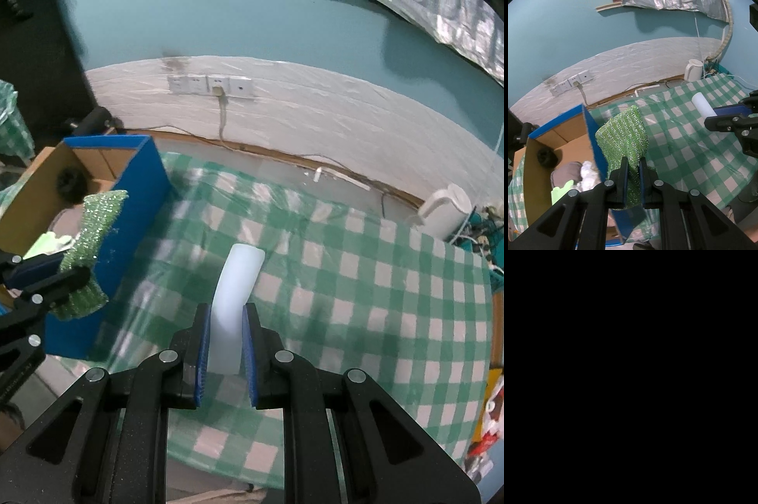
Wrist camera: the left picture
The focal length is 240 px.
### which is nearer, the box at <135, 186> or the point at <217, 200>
the box at <135, 186>

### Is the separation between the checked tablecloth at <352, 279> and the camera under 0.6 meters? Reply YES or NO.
YES

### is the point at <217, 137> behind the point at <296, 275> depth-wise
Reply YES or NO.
YES

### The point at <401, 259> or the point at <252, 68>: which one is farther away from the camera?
the point at <252, 68>

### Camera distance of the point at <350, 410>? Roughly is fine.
~0.05 meters

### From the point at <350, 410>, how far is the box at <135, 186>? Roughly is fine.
~0.31 meters

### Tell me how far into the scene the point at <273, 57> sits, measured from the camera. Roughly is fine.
~0.56 meters

